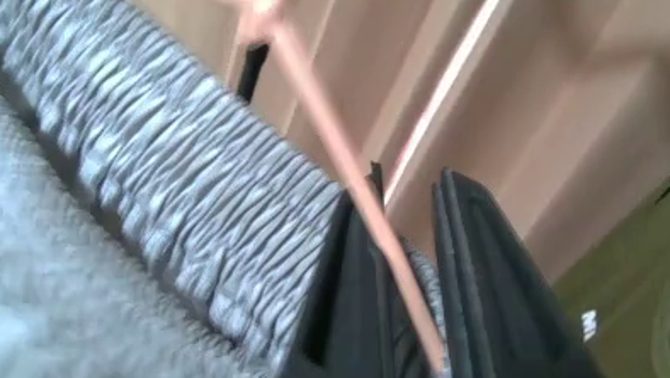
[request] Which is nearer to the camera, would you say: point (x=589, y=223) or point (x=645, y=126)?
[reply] point (x=645, y=126)
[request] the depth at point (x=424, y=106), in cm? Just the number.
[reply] 62.0
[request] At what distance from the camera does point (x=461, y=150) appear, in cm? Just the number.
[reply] 61.3
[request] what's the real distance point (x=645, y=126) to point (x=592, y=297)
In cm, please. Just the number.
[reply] 16.2
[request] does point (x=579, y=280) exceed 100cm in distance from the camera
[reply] no
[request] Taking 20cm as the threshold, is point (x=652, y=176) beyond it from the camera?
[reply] yes
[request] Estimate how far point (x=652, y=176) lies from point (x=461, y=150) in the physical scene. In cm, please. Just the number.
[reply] 19.8
